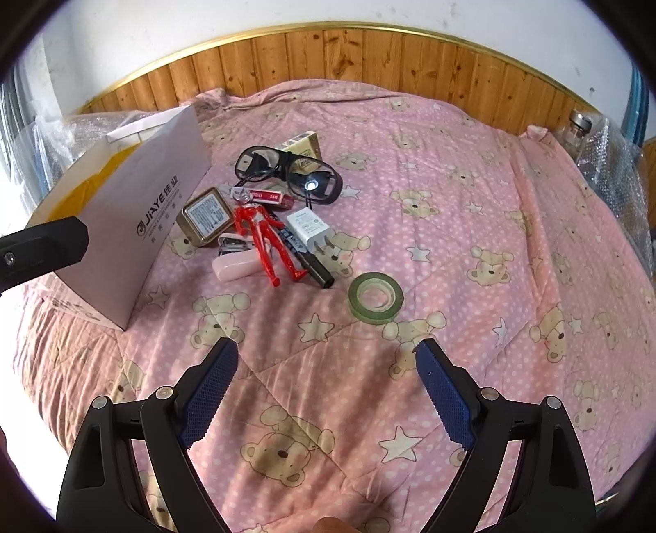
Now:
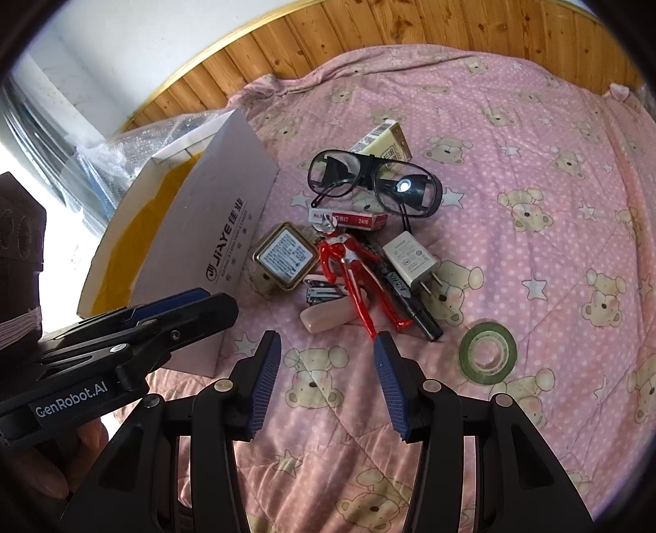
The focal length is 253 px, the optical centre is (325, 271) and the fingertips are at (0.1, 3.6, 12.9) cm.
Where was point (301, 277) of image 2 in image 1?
[217, 234]
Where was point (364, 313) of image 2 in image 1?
[266, 259]
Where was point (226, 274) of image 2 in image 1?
[152, 235]
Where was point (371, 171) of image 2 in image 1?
[286, 165]
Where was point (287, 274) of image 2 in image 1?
[206, 229]
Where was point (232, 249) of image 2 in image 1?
[161, 216]
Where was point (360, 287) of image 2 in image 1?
[265, 242]
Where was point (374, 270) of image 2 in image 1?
[278, 233]
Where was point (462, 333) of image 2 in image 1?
[351, 281]
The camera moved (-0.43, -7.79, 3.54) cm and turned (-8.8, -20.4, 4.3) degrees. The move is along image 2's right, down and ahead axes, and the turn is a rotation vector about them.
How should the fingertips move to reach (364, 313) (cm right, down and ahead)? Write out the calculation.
In image 1: (266, 259)
Lens distortion: small
Without the rotation = (266, 259) rotated by (8.8, 20.4, -4.3) degrees = (355, 221)
Shift in y = 221 - 313 = -92 px
Pixels from centre = 221 - 271 = -50 px
Depth = (focal length * move down - pixels from centre * move ahead) / shift = (253 * (-7.79) - (-50) * 3.54) / (-92) = (-1970.87 - (-177)) / (-92) = -1793.87 / (-92) = 19.5 cm
Right of the camera = (x - centre x) * depth / focal length = (364 - 325) * 19.5 / 253 = 3.0 cm
Down from the camera = (y - centre y) * depth / focal length = (313 - 271) * 19.5 / 253 = 3.2 cm
Offset = (right, down, depth) - fingertips = (3.0, 3.2, 19.5) - (0.1, 3.6, 12.9) = (2.9, -0.4, 6.6) cm
Between the fingers? no
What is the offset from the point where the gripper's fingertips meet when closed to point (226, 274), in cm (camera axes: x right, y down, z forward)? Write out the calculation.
In image 1: (152, 235)
Lens distortion: significant, but it mostly cancels in the depth
Without the rotation = (152, 235) rotated by (8.8, 20.4, -4.3) degrees = (256, 211)
Shift in y = 211 - 274 = -63 px
Pixels from centre = 211 - 271 = -60 px
Depth = (focal length * move down - pixels from centre * move ahead) / shift = (253 * (-7.79) - (-60) * 3.54) / (-63) = (-1970.87 - (-212.4)) / (-63) = -1758.47 / (-63) = 27.9 cm
Right of the camera ≈ -11.5 cm
Down from the camera ≈ 0.3 cm
Offset = (right, down, depth) - fingertips = (-11.5, 0.3, 27.9) - (0.1, 3.6, 12.9) = (-11.6, -3.3, 15.0) cm
Between the fingers? no
